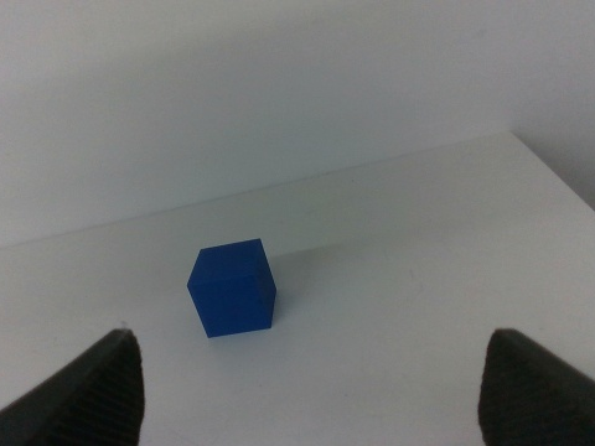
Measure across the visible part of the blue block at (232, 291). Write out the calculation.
Physical size: about 6.7 cm
Endpoints: (224, 246), (240, 332)
Size in pixels = sqrt((240 - 224)^2 + (332 - 246)^2) = 87 px
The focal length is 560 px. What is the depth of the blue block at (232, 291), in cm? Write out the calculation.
Distance from the camera = focal length * physical size / size in pixels = 560 * 6.7 / 87 = 43.1 cm
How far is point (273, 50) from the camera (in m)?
0.583
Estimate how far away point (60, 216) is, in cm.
68.5
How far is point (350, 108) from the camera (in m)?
0.613
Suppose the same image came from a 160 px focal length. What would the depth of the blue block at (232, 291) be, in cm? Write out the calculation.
Distance from the camera = focal length * physical size / size in pixels = 160 * 6.7 / 87 = 12.3 cm
